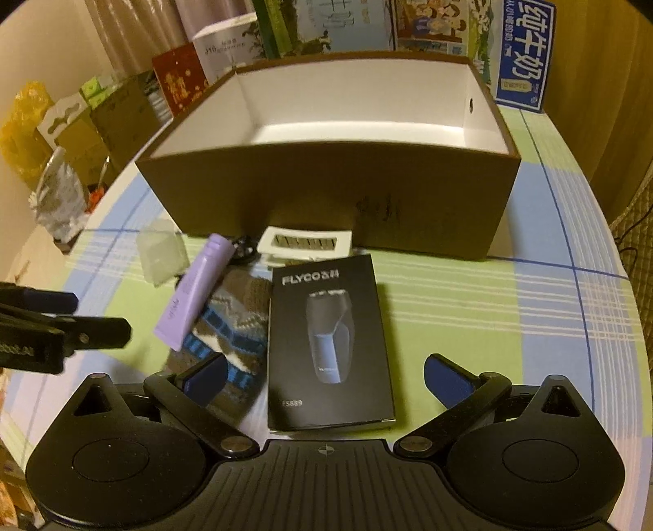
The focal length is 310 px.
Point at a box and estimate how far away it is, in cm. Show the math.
Pixel: (327, 358)
Opposite edges: (268, 348), (383, 338)
Size in the image = √((383 − 268)² + (348 − 338)²) = 115 px
Actual size ≈ 7.7 cm
Distance from the camera = focal length × actual size ÷ size in the image = 310 × 7.7 ÷ 115 = 20.8 cm
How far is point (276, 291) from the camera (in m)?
0.23
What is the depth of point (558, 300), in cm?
22.6
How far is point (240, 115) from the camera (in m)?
0.41
